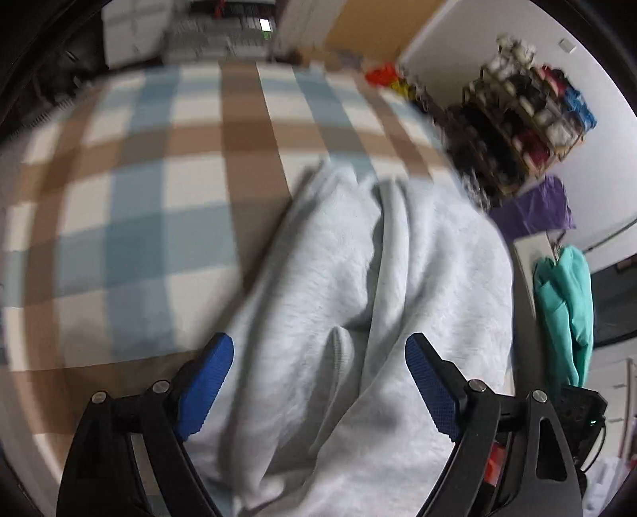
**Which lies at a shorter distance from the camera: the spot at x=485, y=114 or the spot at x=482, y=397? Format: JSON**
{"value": "spot at x=482, y=397"}

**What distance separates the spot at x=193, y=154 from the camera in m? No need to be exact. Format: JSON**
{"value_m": 0.21}

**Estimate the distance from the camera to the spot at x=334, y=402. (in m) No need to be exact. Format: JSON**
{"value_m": 0.15}

